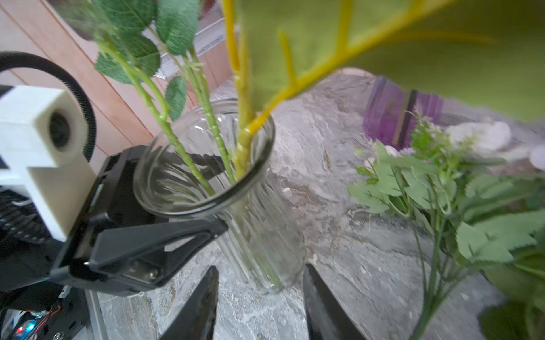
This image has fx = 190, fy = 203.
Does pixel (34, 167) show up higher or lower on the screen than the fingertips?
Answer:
In the photo, pixel (34, 167) appears higher than the fingertips.
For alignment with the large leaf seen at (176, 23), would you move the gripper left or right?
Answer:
The large leaf seen at (176, 23)? left.
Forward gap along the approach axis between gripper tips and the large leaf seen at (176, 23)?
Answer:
It's 8.8 centimetres.
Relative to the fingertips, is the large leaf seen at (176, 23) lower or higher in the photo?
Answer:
In the photo, the large leaf seen at (176, 23) appears higher than the fingertips.
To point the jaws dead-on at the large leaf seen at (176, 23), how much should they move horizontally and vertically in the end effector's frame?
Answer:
Move 6.1 centimetres to the left and 11.1 centimetres up.
